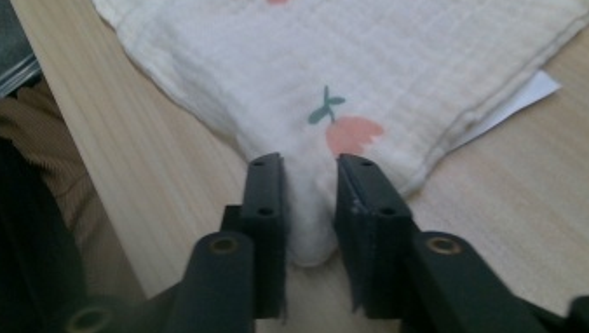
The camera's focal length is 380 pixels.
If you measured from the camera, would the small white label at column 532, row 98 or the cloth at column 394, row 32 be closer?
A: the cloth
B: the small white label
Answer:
B
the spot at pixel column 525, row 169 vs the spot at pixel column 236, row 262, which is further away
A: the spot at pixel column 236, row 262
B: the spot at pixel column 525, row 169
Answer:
B
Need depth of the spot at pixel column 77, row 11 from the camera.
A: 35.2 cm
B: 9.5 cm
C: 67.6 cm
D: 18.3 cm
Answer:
D
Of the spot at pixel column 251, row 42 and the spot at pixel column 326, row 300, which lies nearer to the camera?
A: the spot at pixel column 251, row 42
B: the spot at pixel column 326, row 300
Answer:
B
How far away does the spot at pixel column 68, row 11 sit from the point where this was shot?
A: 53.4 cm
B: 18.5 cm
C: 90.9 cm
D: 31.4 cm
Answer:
B
